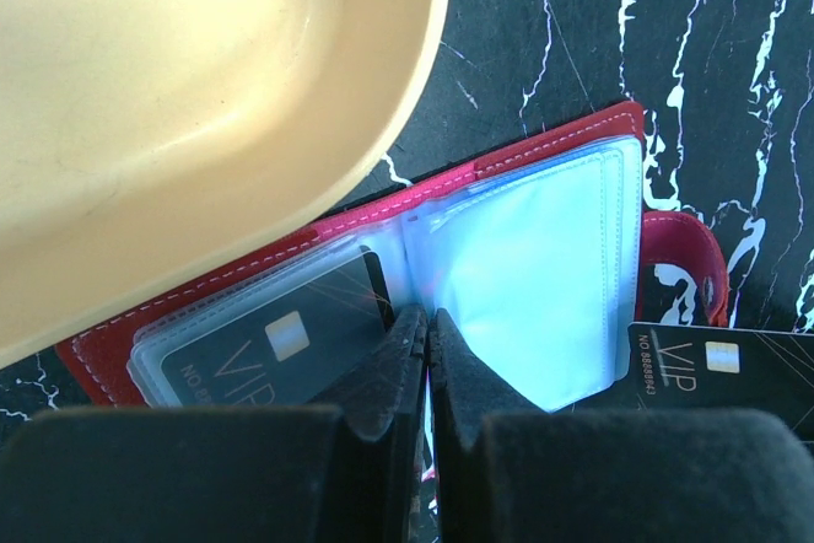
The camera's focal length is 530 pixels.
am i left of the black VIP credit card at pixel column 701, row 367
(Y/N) Y
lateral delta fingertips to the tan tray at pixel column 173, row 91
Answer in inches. 1.8 left
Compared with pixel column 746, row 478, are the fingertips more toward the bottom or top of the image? top
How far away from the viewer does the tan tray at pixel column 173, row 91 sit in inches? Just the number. 3.8
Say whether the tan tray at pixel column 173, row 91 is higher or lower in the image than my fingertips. higher
